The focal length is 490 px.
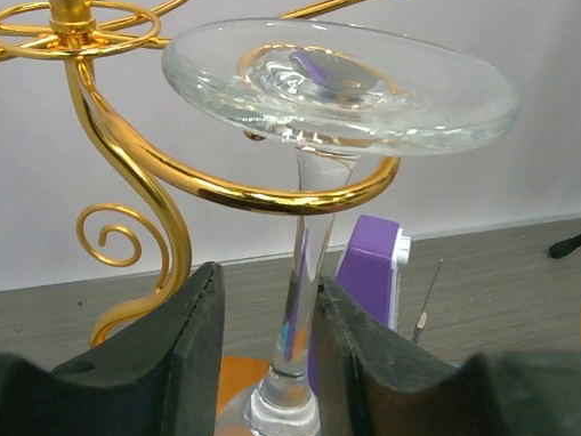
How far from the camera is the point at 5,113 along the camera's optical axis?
417 mm

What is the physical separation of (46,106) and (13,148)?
5.1 centimetres

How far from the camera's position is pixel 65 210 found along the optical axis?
19.03 inches

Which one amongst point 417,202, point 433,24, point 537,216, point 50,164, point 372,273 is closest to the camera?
point 372,273

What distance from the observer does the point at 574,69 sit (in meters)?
0.567

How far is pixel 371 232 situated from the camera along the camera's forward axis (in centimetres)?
28.6

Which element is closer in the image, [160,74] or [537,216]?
[160,74]

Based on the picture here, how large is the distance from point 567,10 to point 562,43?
35mm

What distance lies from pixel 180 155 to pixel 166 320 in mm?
406

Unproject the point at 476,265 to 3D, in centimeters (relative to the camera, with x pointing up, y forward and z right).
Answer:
(-5.6, 58.2, 21.8)

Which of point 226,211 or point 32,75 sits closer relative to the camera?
point 32,75

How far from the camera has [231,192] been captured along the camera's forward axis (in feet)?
0.276

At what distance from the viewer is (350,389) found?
8.3cm

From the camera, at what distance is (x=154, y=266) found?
545 millimetres

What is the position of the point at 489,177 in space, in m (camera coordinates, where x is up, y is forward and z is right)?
(0.051, 0.624, 0.249)

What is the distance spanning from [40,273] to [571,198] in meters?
0.685

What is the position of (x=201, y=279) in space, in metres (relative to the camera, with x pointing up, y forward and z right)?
(-0.016, 0.132, -0.024)

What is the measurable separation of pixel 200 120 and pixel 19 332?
0.862ft

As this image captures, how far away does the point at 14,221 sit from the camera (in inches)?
18.66

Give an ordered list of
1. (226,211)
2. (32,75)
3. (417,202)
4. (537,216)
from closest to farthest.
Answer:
1. (32,75)
2. (226,211)
3. (417,202)
4. (537,216)

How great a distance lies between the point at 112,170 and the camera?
475 millimetres

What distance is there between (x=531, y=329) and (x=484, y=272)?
0.289ft

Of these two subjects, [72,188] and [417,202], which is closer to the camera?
[72,188]
